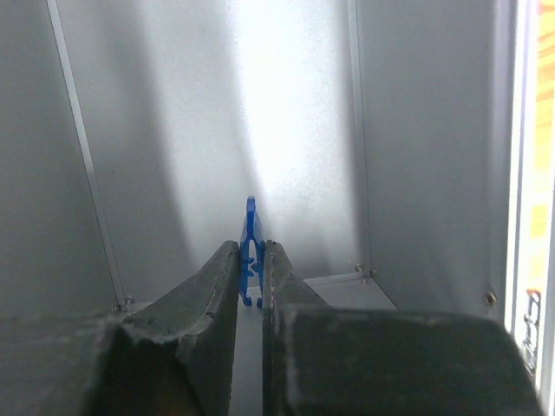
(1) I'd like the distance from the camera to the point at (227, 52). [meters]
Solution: 0.188 m.
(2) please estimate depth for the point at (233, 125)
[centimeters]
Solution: 19.7 cm.
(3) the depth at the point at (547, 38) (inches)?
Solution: 3.4 in.
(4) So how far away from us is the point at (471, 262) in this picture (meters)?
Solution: 0.121 m.
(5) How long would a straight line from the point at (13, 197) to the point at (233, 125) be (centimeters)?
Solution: 10.8 cm.
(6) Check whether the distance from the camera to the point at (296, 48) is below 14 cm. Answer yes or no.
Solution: No.
